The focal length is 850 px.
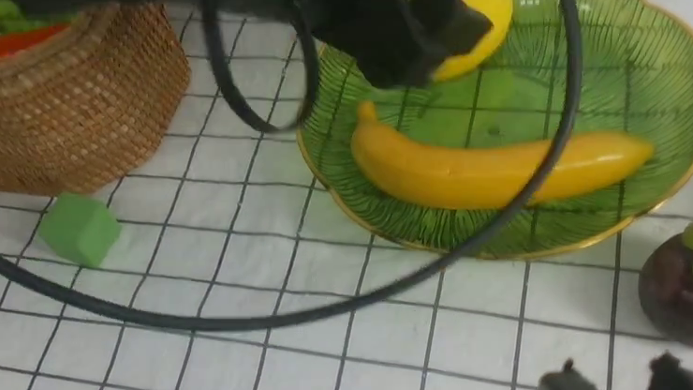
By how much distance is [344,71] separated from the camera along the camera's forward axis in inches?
23.92

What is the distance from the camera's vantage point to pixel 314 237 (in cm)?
55.6

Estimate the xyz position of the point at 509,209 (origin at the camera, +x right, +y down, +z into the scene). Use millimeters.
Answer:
(92, 8, 488)

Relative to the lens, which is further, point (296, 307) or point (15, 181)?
point (15, 181)

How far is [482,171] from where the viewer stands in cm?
51.4

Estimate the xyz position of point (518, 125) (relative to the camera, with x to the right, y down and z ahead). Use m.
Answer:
(0.115, -0.047, 0.585)

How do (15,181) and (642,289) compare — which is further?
(15,181)

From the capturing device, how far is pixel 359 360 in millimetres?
498

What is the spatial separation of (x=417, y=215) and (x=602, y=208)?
0.11 m

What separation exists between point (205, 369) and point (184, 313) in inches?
1.75

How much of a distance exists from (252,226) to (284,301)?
0.214ft

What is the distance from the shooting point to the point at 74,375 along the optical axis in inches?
20.66

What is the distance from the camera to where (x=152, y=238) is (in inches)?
22.80

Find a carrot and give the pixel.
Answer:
(9,43)

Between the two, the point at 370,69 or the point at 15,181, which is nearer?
the point at 370,69

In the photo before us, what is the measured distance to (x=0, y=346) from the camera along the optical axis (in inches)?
21.53

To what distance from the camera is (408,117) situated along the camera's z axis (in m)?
0.60

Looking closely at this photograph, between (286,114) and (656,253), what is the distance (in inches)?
11.10
